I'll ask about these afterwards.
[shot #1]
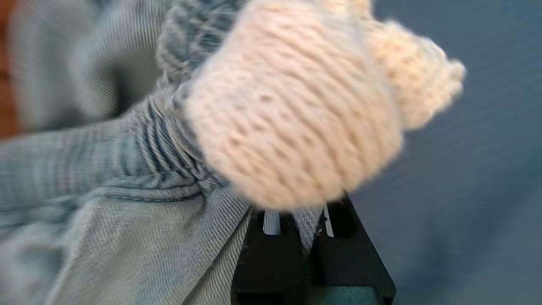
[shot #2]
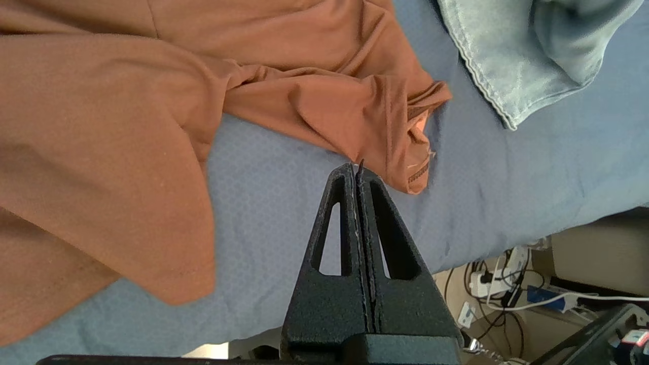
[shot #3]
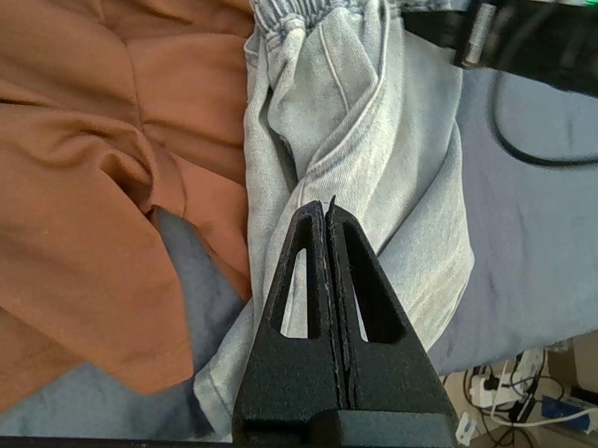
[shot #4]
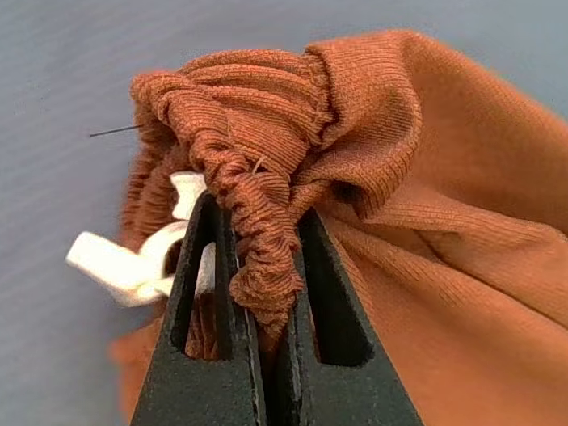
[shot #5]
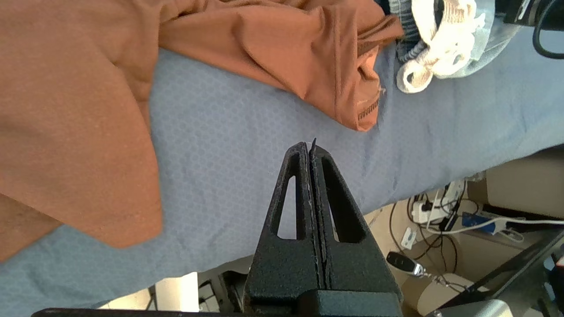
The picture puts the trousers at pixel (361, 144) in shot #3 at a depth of twenty-eight centimetres.
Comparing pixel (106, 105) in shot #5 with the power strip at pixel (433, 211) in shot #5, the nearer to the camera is pixel (106, 105) in shot #5.
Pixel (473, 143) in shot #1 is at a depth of fourteen centimetres.
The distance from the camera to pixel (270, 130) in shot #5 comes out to thirty centimetres.
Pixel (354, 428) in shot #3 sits six centimetres from the camera.
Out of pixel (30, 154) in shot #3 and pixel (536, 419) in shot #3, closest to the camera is pixel (30, 154) in shot #3.
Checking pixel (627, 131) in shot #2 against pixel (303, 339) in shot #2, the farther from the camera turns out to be pixel (627, 131) in shot #2.
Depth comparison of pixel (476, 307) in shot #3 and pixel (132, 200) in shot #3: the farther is pixel (476, 307) in shot #3.
